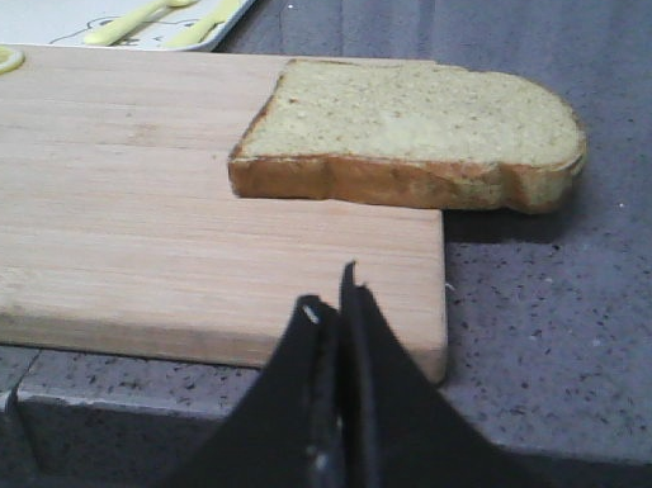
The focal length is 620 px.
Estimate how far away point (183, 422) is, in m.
0.183
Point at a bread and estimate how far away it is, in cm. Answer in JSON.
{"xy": [410, 132], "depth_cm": 26.5}
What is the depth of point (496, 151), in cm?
24.9
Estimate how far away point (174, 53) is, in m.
0.402
